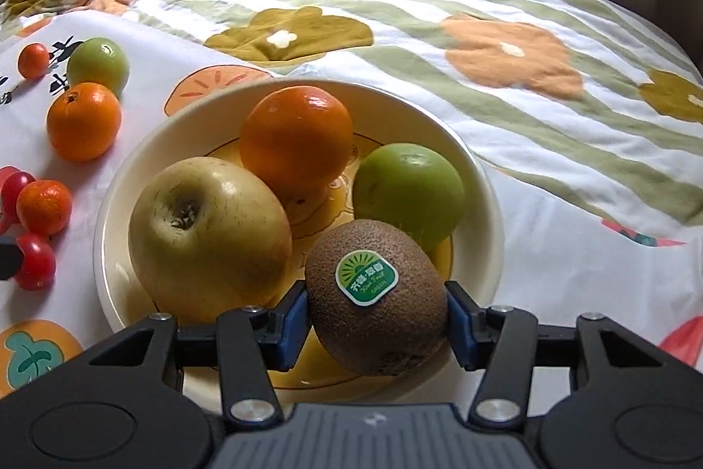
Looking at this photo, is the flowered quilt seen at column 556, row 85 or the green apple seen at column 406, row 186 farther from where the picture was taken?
The flowered quilt.

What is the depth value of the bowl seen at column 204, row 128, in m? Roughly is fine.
About 0.24 m.

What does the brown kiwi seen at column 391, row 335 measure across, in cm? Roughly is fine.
About 4 cm.

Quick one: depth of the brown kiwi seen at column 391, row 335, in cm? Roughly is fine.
About 12 cm.

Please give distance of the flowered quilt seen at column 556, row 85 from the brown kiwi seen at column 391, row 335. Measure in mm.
About 664 mm.

